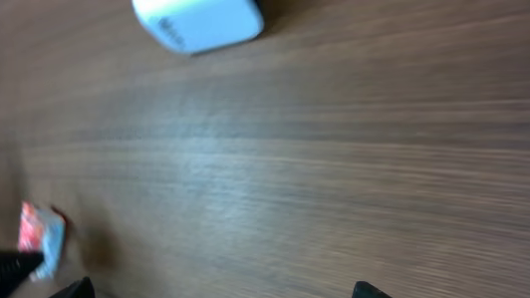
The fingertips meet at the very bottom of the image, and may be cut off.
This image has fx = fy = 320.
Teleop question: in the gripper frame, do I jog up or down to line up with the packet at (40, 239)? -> down
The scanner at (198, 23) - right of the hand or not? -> nope
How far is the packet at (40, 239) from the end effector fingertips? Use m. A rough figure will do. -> about 0.33 m
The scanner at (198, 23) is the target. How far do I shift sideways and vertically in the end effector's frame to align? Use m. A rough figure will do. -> 0.02 m to the left, 0.08 m up
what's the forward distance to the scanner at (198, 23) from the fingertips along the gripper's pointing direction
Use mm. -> about 192 mm
